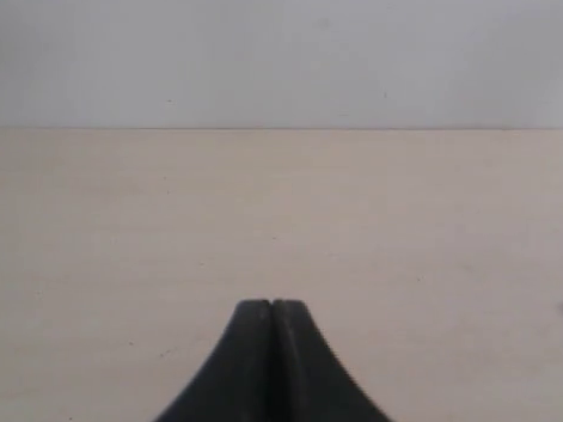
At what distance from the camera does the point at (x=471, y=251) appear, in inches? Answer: Maybe 19.4 inches.
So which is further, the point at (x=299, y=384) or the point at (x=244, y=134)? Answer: The point at (x=244, y=134) is more distant.
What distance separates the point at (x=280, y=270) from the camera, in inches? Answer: Roughly 18.1 inches from the viewpoint.
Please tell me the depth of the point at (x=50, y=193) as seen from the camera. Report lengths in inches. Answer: Roughly 21.4 inches.
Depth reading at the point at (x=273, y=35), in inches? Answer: Its depth is about 24.9 inches.
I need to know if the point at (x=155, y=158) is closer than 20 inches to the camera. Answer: No.
